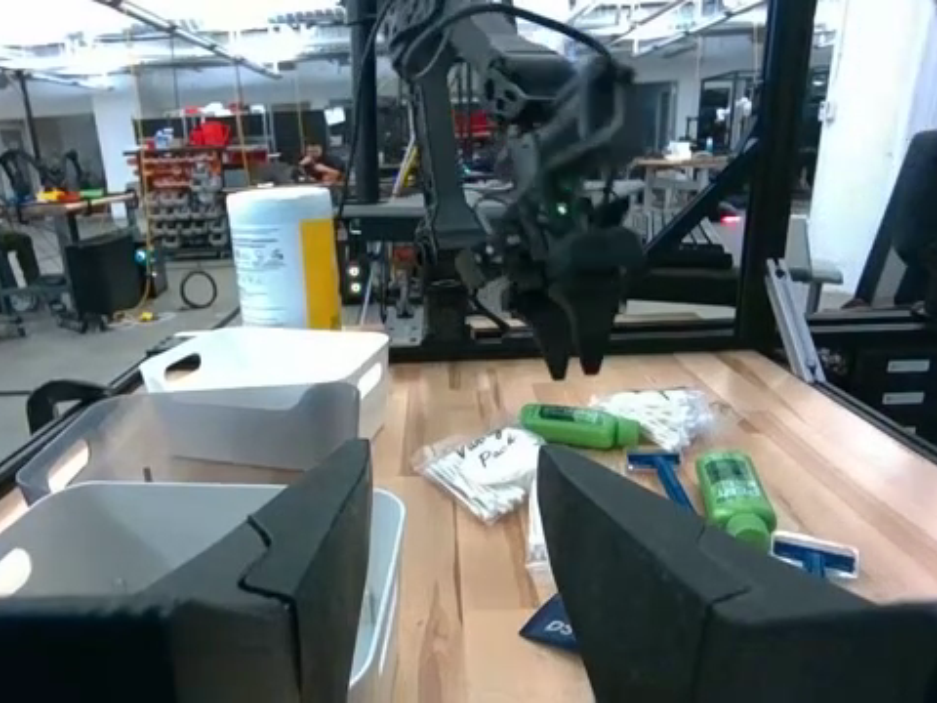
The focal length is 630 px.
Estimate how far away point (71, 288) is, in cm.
359.0
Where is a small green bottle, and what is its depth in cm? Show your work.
Pixel: (590, 428)
Opposite edges: (519, 421), (639, 433)
Size in the image = sqrt((639 - 519)^2 + (433 - 421)^2) = 121 px
True size ≈ 9.6 cm
Depth = focal length * true size / size in the image = 630 * 9.6 / 121 = 50.0 cm
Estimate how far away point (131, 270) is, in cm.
379.1
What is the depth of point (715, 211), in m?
0.744
